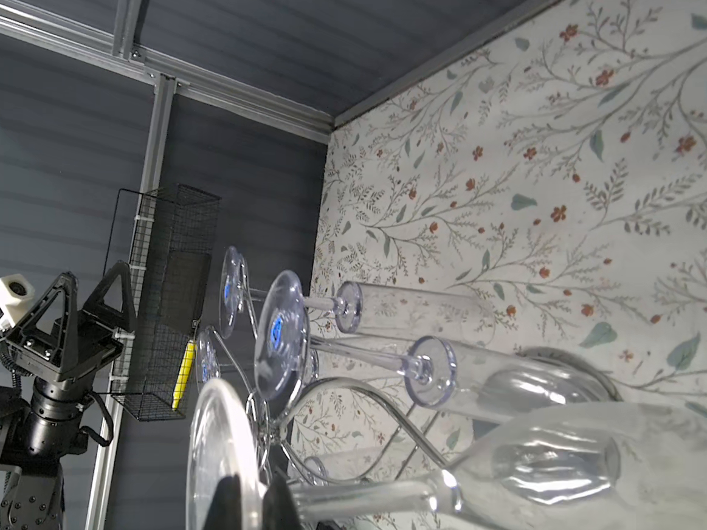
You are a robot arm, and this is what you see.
Seen from the camera, the spot at pixel x=544, y=206 lies at a depth of 20 inches.
From where the picture was taken, the spot at pixel x=700, y=45 is about 17 inches away.
The estimated depth of the spot at pixel x=298, y=165 from the camera is 37 inches.
The additional distance from the camera to the spot at pixel x=688, y=57, beyond the spot at pixel x=11, y=481, is 4 inches.
